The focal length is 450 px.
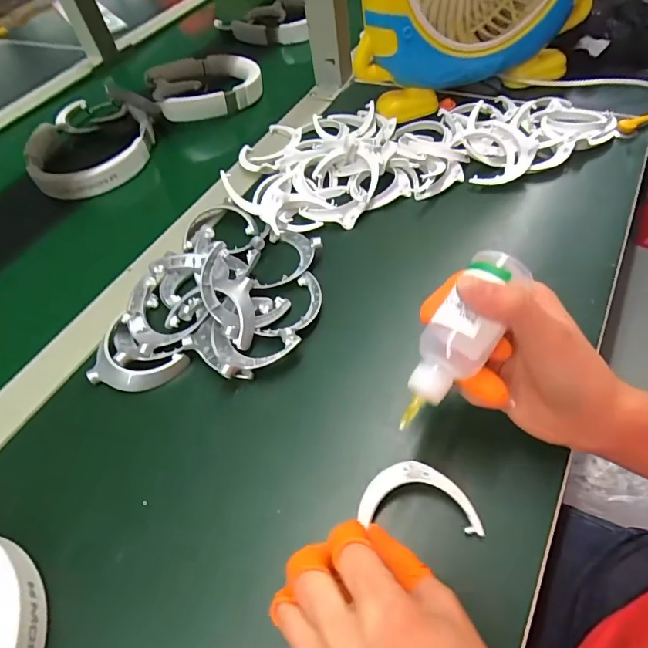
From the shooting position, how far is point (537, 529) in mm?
260

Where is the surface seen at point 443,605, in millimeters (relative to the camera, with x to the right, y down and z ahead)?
(54, 127, 204)

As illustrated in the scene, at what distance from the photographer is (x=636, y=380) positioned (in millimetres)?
1351

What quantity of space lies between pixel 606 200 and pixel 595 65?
198mm

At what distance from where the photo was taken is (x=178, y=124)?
57.2 cm

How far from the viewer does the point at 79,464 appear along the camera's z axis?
0.310 m

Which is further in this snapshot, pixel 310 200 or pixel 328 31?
pixel 328 31

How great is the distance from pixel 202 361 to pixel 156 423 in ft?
0.178

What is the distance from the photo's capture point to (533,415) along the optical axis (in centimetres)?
25.5

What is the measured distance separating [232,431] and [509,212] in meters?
0.319

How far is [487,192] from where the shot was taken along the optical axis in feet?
1.412

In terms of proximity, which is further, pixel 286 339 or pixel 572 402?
pixel 286 339

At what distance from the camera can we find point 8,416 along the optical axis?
1.120 ft

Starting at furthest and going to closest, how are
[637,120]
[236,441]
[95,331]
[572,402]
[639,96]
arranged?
[639,96]
[637,120]
[95,331]
[236,441]
[572,402]

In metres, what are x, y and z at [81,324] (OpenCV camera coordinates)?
(-0.211, 0.000, 0.395)

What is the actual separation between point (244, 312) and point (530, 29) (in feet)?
1.439

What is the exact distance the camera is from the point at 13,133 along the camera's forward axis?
0.750 m

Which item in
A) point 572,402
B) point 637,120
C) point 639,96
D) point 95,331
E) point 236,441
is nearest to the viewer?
point 572,402

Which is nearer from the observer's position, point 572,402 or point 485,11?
point 572,402

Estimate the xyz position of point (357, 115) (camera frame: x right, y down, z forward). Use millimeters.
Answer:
(39, -241, 523)

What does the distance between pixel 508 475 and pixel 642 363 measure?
1.350 metres

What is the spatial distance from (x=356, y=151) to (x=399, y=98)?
133mm

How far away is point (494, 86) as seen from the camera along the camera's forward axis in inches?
21.15
